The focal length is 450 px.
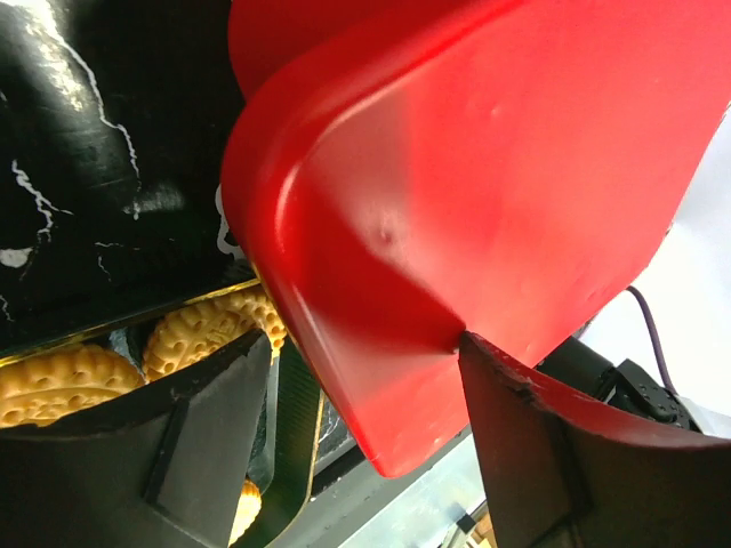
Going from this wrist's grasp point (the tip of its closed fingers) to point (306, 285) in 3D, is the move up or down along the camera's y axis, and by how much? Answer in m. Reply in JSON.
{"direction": "up", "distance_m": 0.018}

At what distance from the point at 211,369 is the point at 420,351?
5.8cm

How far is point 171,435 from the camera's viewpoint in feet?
0.238

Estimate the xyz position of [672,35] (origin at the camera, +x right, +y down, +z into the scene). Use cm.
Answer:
(8.2, -6.6, 11.9)

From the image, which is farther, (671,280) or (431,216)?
(671,280)

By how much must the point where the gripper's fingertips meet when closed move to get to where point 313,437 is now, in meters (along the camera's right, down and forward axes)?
(-0.023, 0.054, 0.056)

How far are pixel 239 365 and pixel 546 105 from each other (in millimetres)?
96

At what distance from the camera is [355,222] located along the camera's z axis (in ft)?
0.281

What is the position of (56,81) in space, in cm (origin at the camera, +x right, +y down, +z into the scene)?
(-6.5, -4.1, 9.1)

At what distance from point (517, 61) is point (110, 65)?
0.086 metres

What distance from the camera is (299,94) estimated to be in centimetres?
7.2

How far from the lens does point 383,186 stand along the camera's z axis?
85mm

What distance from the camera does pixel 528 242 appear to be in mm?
133

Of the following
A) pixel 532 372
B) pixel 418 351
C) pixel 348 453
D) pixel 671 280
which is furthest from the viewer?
pixel 671 280

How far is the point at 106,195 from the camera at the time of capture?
11.0cm

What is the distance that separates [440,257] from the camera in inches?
4.31

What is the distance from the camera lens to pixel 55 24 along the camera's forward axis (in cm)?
8.7

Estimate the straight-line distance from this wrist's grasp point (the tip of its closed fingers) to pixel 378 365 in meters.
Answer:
0.032

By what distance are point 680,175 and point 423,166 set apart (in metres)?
0.158

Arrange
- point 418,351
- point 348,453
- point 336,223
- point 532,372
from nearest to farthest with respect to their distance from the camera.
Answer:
point 336,223 < point 532,372 < point 418,351 < point 348,453

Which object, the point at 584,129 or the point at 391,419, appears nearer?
the point at 584,129

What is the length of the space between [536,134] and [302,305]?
68 mm

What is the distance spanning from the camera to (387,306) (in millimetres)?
107

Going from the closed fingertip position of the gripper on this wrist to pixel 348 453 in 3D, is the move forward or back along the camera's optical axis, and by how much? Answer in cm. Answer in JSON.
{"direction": "forward", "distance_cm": 17.4}

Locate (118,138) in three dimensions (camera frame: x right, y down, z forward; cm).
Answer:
(-5.9, -3.3, 10.5)

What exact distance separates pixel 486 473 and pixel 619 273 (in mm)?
144
